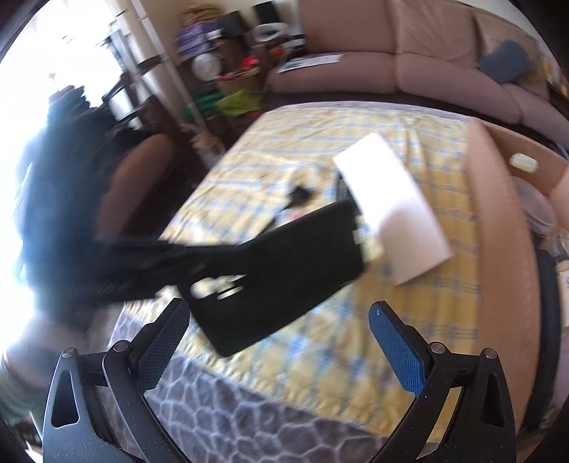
What's the depth of the surface at [209, 130] in this frame in centimetres? Answer in a sentence.
The surface at [209, 130] sits about 115.8 centimeters away.
What's the depth of the surface at [358, 316] in this frame in centimetres? Answer in a sentence.
The surface at [358, 316] sits about 17.6 centimeters away.
What's the depth of the surface at [265, 333] in this frame in centimetres? Answer in a sentence.
The surface at [265, 333] sits about 14.8 centimeters away.
What's the depth of the surface at [178, 169] in this frame in centimetres? Answer in a sentence.
The surface at [178, 169] sits about 78.4 centimeters away.
What's the depth of the surface at [243, 320] in this frame in centimetres? Answer in a sentence.
The surface at [243, 320] sits about 14.2 centimeters away.
What's the depth of the surface at [442, 239] in this frame in centimetres? Answer in a sentence.
The surface at [442, 239] sits about 15.5 centimeters away.
Work out how far the surface at [411, 225] is from the camera's viewpoint. Use centimetres. Tell me briefly.
Roughly 17.4 centimeters.
I'm wondering how far the surface at [209, 130] is from the surface at [178, 169]. Use centimetres. Tell me briefly.
Somewhere around 52.4 centimeters.
